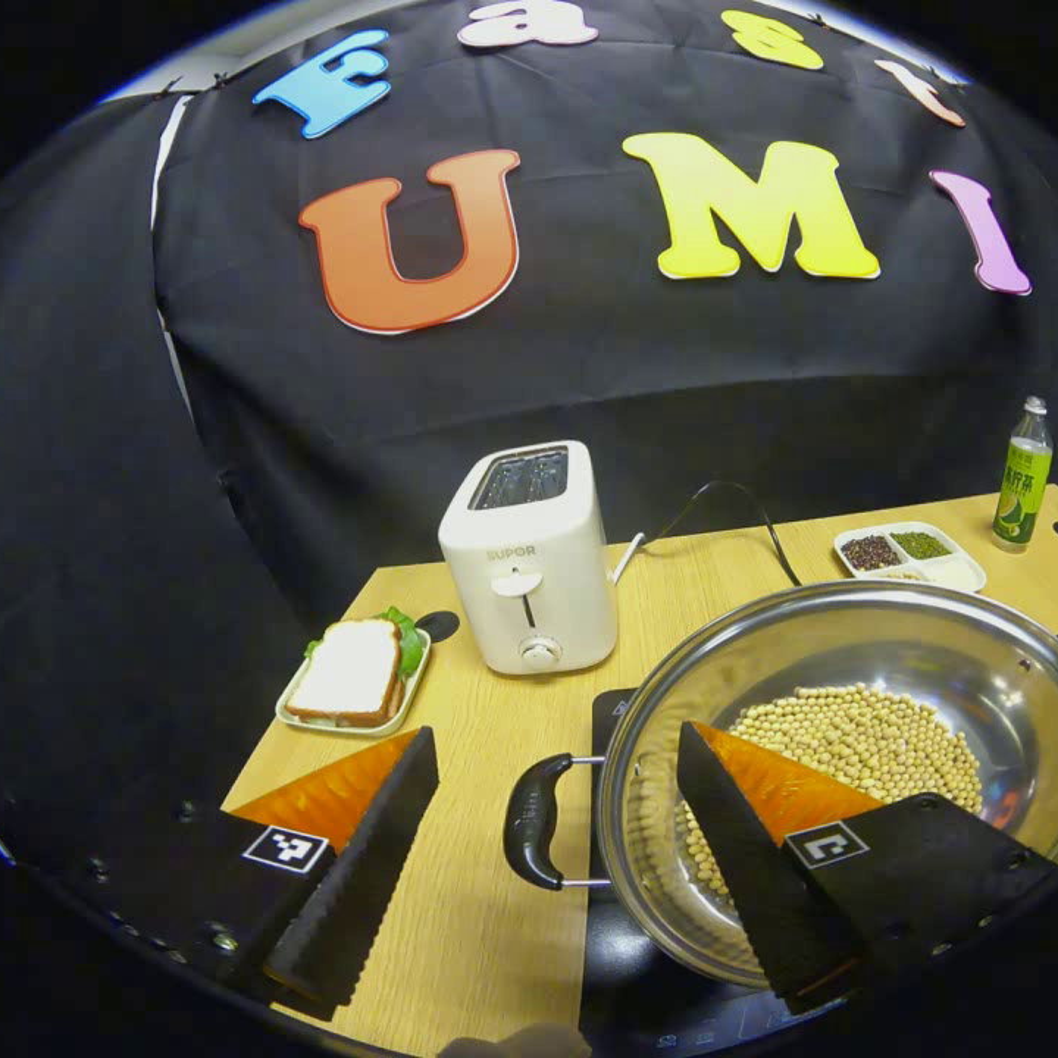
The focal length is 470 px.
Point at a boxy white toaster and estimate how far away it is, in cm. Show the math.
Pixel: (528, 567)
Edge pixels: (451, 574), (603, 548)
Size in pixels = sqrt((603 - 451)^2 + (574 - 548)^2) = 154 px
True size: about 11.3 cm
Distance = focal length * true size / size in pixels = 470 * 11.3 / 154 = 34.5 cm
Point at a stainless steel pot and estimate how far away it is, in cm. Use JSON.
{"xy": [864, 766], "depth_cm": 19.0}
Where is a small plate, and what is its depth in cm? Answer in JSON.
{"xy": [371, 732], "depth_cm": 32.1}
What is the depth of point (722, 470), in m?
0.60
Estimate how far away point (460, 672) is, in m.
0.39
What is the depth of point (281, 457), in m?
0.59
